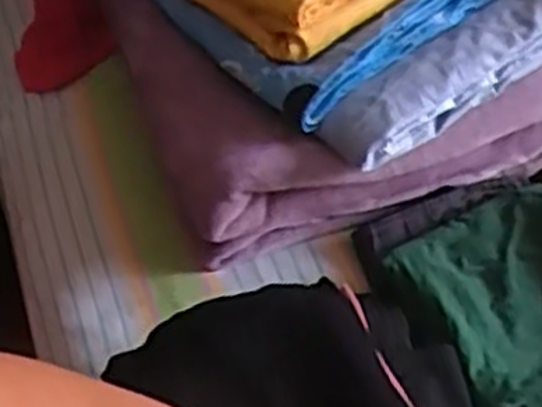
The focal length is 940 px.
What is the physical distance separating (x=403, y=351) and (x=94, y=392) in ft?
1.585

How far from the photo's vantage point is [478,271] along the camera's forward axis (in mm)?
885

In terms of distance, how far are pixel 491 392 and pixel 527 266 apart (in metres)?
0.147

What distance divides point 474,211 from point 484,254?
5.5cm

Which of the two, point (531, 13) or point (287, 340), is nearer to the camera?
point (287, 340)

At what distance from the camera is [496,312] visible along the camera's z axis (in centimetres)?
85.0

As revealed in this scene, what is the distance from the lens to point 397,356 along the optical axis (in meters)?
0.776

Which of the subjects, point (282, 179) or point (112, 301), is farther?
point (112, 301)

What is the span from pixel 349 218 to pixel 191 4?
0.265 m

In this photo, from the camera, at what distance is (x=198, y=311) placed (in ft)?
2.575

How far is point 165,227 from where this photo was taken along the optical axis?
0.976 m

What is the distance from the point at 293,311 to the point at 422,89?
0.758 feet

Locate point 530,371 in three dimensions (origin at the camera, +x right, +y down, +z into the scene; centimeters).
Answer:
(22.2, 14.4, 79.8)

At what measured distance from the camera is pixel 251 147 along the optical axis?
2.725ft

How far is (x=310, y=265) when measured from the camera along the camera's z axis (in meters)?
0.975

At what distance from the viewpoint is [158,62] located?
96.6 cm

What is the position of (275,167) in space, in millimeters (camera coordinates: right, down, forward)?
(4, -31, 837)

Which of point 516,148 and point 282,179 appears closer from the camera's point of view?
point 282,179

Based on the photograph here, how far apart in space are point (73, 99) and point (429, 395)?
0.571 metres

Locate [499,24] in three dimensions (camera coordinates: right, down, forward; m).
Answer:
(0.213, -0.167, 0.878)

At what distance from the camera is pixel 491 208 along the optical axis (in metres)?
0.931
